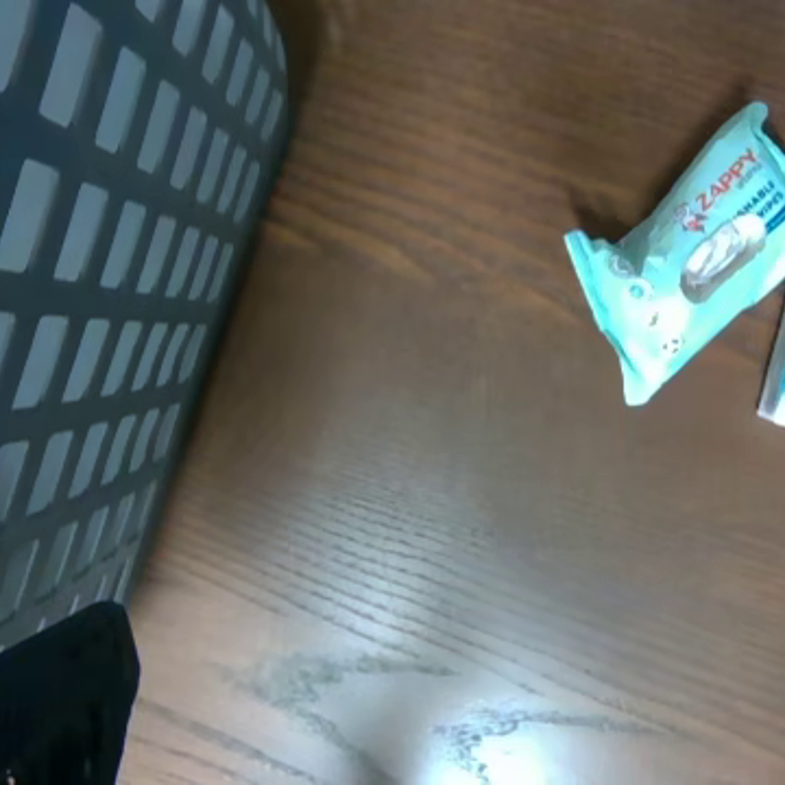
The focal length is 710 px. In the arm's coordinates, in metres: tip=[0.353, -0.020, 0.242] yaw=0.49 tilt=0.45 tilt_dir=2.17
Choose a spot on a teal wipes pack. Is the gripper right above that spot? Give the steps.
Teal wipes pack: at (735, 230)
Spot straight below the gripper: (490, 458)
Error right in the picture ≈ 0.102 m
Error up in the picture ≈ 0.102 m
Picture right, in the arm's axes = (cos(yaw), sin(yaw)) = (cos(0.49), sin(0.49)) = (0.882, 0.471)
Picture up, in the arm's axes = (-sin(yaw), cos(yaw)) = (-0.471, 0.882)
Move = error right * picture right + error up * picture up = 0.102 * (0.882, 0.471) + 0.102 * (-0.471, 0.882) = (0.042, 0.138) m
New position = tip + move = (0.353, -0.020) + (0.042, 0.138) = (0.395, 0.118) m
Distance to move = sqrt(0.042^2 + 0.138^2) = 0.144 m
Lined up (within 0.02 m)? 0.144 >= 0.02, so no
